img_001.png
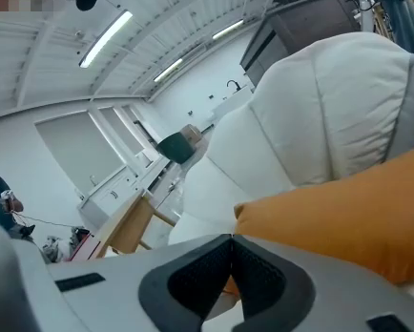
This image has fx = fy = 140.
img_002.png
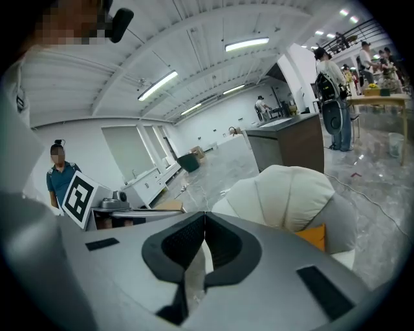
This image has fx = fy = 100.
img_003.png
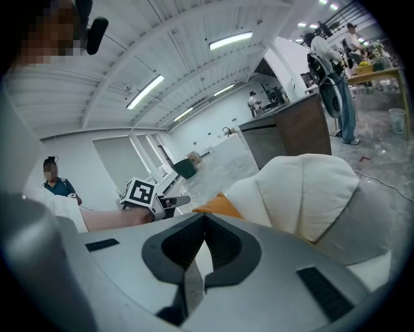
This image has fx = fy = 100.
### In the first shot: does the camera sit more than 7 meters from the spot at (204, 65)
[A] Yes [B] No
B

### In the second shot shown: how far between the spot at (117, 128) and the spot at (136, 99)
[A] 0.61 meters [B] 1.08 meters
B

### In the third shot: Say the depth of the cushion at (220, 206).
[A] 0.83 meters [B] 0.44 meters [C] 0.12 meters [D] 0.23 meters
B

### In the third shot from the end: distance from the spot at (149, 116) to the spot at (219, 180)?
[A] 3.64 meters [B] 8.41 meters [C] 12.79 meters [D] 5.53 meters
D

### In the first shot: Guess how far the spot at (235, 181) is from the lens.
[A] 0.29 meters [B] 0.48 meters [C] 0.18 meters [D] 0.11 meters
B

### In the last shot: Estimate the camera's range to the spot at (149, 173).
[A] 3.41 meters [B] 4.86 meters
A

